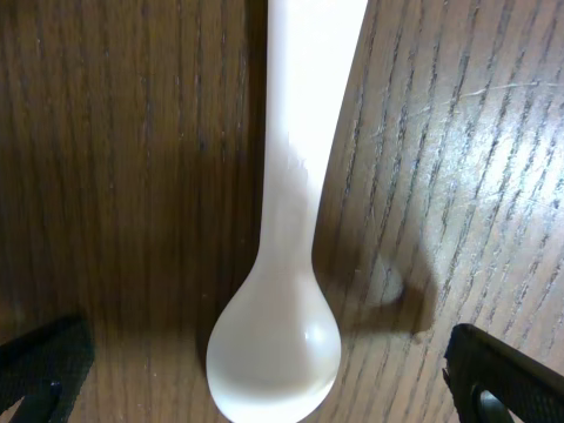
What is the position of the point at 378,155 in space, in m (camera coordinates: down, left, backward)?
(-0.013, -0.022, -0.086)

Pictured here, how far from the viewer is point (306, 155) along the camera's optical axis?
81 mm

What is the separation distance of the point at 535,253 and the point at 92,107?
111mm

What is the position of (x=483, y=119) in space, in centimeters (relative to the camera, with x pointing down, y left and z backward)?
(-2.0, -4.4, -8.5)

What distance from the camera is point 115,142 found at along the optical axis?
0.079 meters

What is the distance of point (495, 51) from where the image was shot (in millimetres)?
80

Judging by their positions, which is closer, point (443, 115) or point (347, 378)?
point (443, 115)

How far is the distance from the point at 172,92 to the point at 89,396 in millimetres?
86

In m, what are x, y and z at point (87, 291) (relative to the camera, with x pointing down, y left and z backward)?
(0.020, 0.048, -0.091)

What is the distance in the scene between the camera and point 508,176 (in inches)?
3.57

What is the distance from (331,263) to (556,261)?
59mm

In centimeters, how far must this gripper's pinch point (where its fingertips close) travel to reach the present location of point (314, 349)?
1.2

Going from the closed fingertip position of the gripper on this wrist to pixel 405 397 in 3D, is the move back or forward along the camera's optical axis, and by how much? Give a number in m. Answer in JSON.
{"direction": "forward", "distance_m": 0.019}

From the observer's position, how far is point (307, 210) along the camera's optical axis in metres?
0.086

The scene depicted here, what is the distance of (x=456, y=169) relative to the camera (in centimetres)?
8.9

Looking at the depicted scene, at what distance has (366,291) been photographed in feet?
0.325

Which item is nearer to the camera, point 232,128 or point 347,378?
point 232,128

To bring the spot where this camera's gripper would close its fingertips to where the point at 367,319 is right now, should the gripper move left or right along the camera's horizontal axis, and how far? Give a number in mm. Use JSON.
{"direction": "right", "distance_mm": 27}

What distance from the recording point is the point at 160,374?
0.337 feet

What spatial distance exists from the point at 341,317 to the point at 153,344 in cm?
5.0

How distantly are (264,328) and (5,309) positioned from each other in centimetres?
6.4

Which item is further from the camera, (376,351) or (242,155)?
(376,351)

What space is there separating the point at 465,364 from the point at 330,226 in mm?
44

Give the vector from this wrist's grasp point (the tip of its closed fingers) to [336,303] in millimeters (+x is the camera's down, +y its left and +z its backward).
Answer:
(-11, -18, -5)

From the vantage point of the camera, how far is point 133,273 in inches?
3.56
